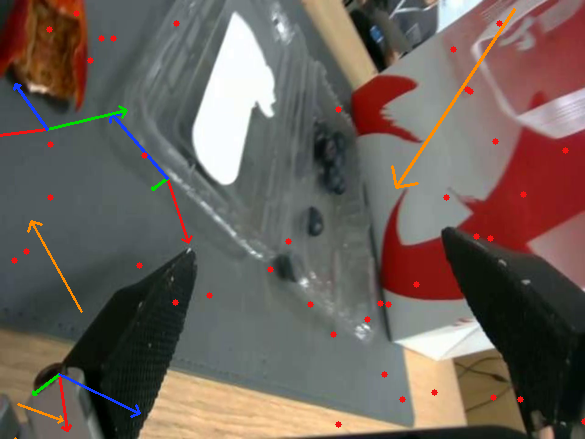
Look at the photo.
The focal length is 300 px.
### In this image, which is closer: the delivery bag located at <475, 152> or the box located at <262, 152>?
box

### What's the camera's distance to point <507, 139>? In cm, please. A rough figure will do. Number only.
30

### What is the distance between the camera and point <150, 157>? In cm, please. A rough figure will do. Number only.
13

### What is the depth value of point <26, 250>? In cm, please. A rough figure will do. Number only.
9

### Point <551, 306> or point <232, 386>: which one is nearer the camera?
point <551, 306>

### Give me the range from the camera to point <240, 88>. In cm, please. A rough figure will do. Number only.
20

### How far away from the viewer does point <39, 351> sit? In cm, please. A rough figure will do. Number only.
8

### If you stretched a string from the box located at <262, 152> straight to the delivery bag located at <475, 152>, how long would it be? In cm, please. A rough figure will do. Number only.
25

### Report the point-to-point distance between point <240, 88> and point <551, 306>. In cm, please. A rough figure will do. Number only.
18

